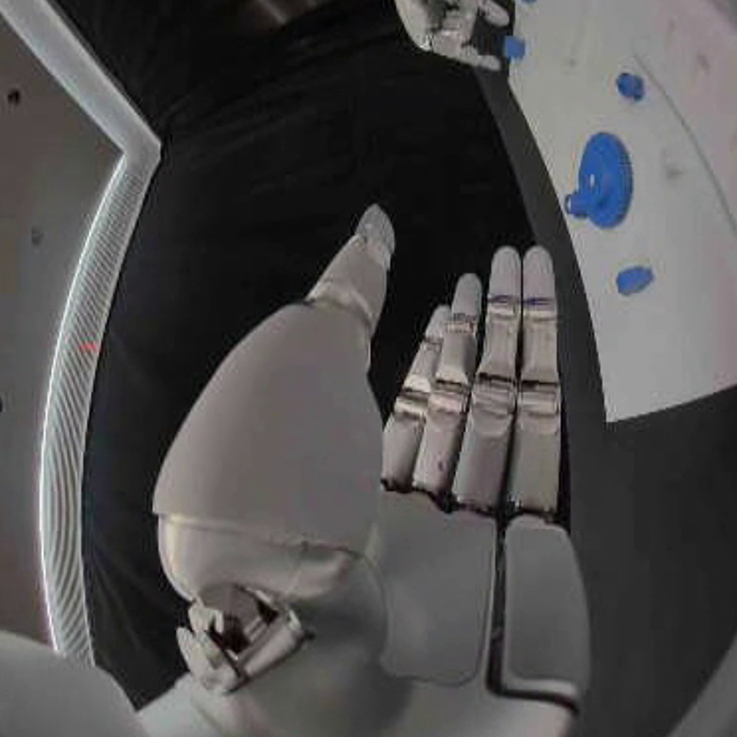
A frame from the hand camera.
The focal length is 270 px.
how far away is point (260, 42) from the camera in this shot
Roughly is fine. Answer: About 89 cm.
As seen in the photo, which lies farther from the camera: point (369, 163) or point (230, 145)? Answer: Point (230, 145).
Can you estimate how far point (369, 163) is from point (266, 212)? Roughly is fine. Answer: About 38 cm.
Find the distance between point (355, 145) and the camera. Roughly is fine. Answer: About 82 cm.
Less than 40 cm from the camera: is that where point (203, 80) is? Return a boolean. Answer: False
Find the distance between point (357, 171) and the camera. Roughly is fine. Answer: About 79 cm.
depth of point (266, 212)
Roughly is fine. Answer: About 82 cm.
